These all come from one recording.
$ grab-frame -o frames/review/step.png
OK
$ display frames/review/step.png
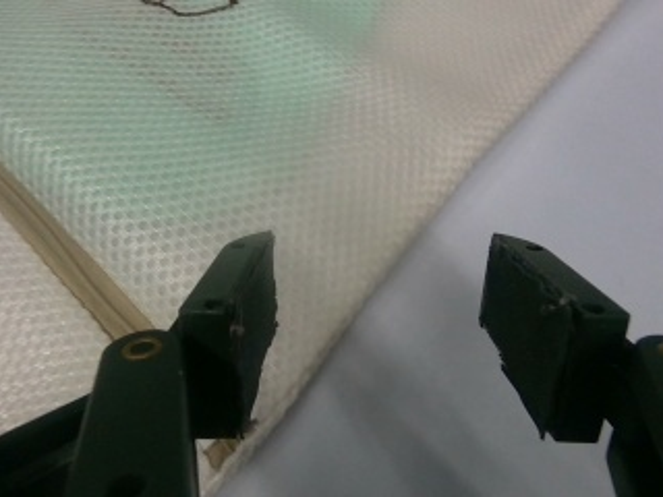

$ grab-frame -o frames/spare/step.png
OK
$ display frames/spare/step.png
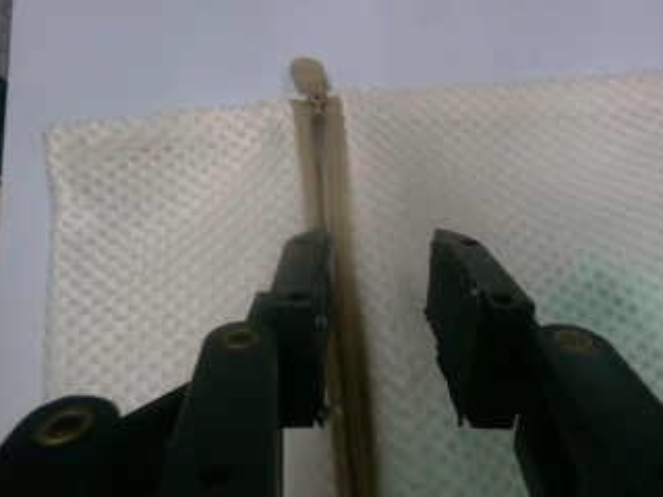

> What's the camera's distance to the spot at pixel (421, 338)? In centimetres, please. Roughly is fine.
12
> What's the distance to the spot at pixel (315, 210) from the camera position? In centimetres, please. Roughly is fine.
13
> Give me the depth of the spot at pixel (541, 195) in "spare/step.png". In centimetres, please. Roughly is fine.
14
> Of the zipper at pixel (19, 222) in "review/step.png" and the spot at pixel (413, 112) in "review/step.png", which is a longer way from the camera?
spot at pixel (413, 112) in "review/step.png"
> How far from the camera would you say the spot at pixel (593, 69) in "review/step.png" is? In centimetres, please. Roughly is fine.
21
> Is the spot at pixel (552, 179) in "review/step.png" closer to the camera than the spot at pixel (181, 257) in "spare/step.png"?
no
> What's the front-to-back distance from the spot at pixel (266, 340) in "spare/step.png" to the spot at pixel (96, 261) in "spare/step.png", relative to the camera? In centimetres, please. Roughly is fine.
6
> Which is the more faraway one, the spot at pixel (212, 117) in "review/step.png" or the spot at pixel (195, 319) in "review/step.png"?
spot at pixel (212, 117) in "review/step.png"
